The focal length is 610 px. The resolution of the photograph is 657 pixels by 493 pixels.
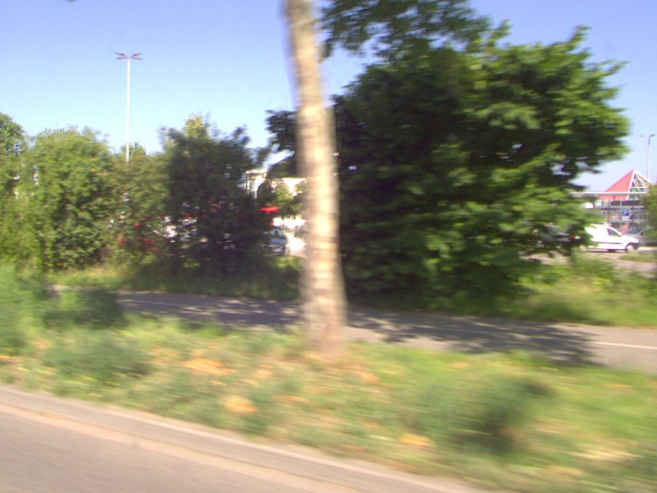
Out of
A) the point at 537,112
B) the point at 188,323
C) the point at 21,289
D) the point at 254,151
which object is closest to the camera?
the point at 188,323

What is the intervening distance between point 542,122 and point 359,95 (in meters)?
3.57

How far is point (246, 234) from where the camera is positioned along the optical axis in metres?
14.4

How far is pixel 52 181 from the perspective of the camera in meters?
15.5

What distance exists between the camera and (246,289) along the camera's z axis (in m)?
13.8

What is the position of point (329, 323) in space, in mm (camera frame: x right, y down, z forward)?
(-8, 711, 5992)

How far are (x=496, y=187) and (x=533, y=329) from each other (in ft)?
9.14

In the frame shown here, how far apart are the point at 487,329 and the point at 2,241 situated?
50.2 feet

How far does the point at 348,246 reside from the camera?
1220cm

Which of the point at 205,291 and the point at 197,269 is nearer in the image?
the point at 205,291

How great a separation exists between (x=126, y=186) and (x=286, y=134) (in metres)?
5.71

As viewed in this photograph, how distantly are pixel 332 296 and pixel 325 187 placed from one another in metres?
1.02

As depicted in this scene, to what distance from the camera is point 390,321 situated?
33.9 ft

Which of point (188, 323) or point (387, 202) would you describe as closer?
point (188, 323)

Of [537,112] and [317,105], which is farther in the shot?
[537,112]

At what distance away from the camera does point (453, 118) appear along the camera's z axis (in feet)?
40.1

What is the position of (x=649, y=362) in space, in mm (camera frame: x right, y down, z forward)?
(3624, 1275, 7746)

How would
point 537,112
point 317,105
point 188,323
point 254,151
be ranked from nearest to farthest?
point 317,105, point 188,323, point 537,112, point 254,151

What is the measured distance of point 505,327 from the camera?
10166mm

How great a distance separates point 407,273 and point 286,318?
2.33m

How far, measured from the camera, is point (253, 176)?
612 inches

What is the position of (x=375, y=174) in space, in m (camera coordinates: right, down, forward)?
(0.90, -1.40, 12.48)

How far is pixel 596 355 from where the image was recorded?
26.3 ft
